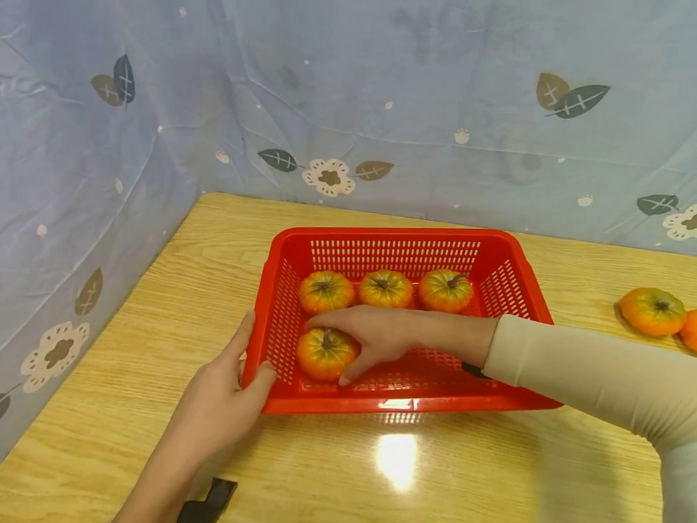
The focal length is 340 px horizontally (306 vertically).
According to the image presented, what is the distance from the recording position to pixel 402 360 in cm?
46.6

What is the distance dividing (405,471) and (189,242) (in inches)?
20.00

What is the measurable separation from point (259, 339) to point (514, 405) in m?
0.336

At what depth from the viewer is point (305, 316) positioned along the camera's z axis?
1.599 ft

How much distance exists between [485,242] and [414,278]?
0.123 meters

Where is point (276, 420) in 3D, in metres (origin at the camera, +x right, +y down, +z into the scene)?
(-0.088, 0.217, 0.425)

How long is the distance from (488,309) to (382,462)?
0.868ft

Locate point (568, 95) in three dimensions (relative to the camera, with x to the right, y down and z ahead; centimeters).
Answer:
(28.0, -23.4, 41.0)

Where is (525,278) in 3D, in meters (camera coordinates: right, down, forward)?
(0.230, 0.024, 0.423)

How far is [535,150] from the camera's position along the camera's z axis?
482 millimetres

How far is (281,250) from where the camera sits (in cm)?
46.3

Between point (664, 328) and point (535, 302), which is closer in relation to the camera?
point (535, 302)

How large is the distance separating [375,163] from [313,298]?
266 mm

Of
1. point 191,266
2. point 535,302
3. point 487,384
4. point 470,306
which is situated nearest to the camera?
point 535,302

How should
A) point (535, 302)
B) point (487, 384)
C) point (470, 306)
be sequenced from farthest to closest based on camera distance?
point (470, 306)
point (487, 384)
point (535, 302)

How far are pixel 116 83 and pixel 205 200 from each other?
0.861 ft

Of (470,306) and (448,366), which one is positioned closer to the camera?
(448,366)

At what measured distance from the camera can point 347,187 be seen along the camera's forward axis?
614 mm

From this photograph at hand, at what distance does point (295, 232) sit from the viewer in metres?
0.477

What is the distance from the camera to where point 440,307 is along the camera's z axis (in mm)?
465

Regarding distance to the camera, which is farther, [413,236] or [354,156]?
[354,156]

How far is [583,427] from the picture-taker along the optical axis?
405 millimetres

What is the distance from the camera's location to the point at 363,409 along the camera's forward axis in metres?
0.425
